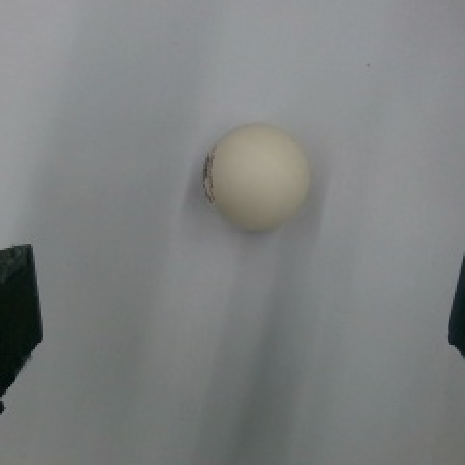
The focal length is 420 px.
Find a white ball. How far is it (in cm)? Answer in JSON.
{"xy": [256, 169], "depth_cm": 14.4}
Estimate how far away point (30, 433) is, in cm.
19.0
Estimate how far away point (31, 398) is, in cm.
19.1
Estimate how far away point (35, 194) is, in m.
0.202
